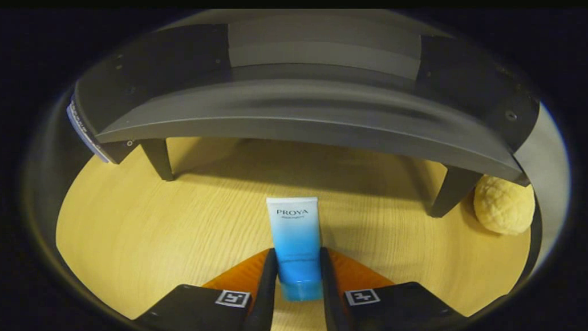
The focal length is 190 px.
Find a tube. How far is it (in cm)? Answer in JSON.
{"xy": [294, 243], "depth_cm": 12.7}
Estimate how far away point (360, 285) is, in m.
0.09
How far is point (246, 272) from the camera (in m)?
0.10
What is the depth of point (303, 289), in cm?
11.7
